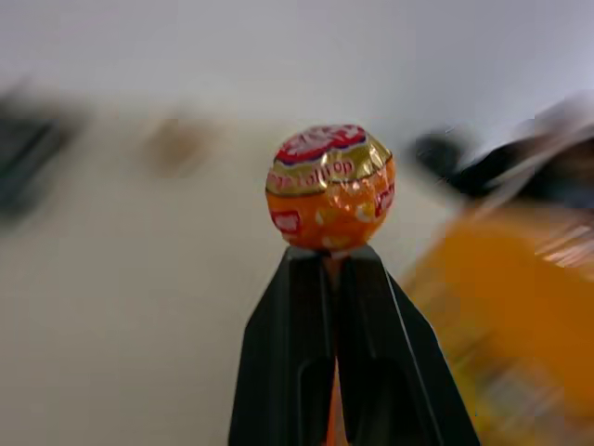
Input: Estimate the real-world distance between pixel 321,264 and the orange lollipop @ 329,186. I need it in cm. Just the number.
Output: 1.7
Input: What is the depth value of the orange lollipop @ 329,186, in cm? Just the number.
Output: 7.4
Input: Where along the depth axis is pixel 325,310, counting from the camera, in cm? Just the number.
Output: 6.6
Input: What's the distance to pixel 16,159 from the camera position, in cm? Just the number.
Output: 31.9
